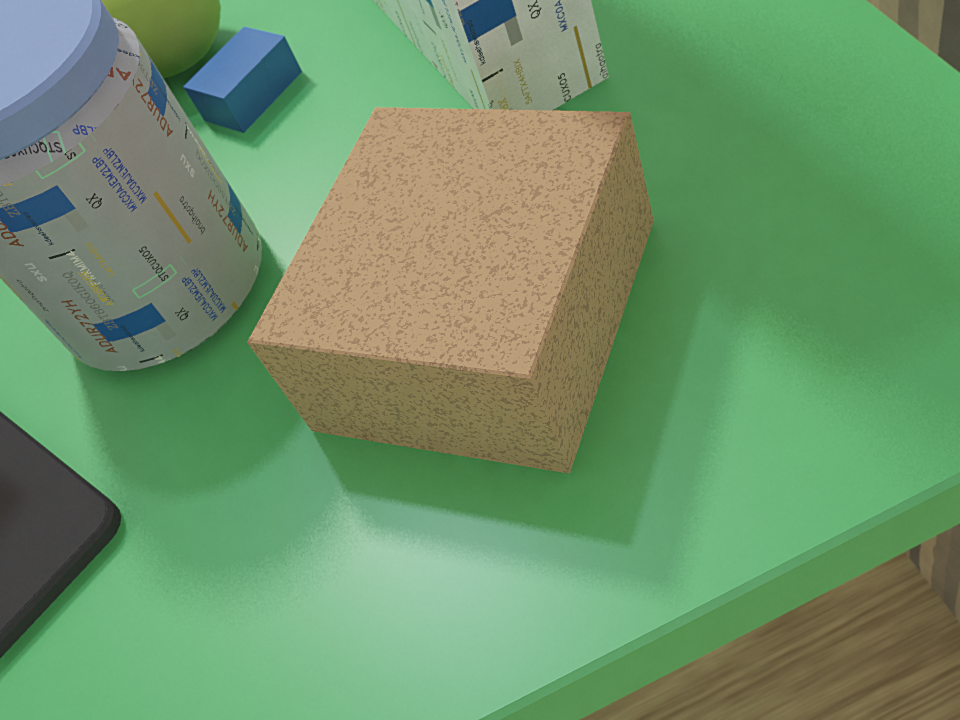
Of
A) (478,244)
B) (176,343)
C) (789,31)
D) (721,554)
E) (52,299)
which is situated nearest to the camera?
(721,554)

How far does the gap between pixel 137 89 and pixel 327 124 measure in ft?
0.442

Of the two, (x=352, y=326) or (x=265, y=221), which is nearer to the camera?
(x=352, y=326)

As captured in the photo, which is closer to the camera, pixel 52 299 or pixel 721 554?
pixel 721 554

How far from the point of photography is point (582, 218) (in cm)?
33.1

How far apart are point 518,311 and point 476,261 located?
0.086 ft

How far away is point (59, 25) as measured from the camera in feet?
1.147

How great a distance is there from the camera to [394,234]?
0.350 m

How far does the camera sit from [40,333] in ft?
1.486

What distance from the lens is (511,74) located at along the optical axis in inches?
16.75

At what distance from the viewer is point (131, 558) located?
0.369 meters

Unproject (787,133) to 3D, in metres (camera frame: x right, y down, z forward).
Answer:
(0.114, -0.084, 0.403)

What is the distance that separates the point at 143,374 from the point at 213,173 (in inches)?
3.27

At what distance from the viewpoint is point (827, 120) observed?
40.1 cm

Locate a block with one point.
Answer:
[243,79]

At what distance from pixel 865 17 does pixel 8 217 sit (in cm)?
32.7

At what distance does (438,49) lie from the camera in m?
0.460

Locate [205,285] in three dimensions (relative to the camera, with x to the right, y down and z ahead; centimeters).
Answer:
(-10.2, -2.8, 40.3)
